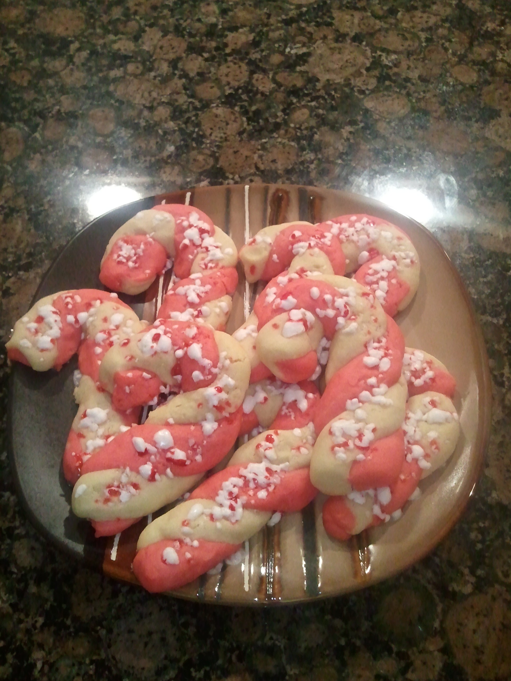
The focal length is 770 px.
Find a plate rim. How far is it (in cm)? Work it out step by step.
Location: (477, 444)
Opposite edges: (10, 451), (490, 376)
Size in pixels = √((490 − 10)² + (451 − 376)²) = 486 px
Actual size ≈ 21.6 cm
Depth = focal length × actual size / size in pixels = 770 × 21.6 / 486 = 34.2 cm
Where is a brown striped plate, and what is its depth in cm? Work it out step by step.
Location: (295, 535)
Opposite edges: (9, 430), (489, 402)
Size in pixels = √((489 − 9)² + (430 − 402)²) = 481 px
Actual size ≈ 21.4 cm
Depth = focal length × actual size / size in pixels = 770 × 21.4 / 481 = 34.3 cm
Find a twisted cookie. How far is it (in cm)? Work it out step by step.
Location: (166, 426)
Opposite edges: (99, 532), (217, 332)
Size in pixels = √((217 − 99)² + (532 − 332)²) = 232 px
Actual size ≈ 9.8 cm
Depth = focal length × actual size / size in pixels = 770 × 9.8 / 232 = 32.5 cm
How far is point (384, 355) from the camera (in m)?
0.332
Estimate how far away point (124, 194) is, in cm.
45.6
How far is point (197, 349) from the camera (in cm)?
33.0
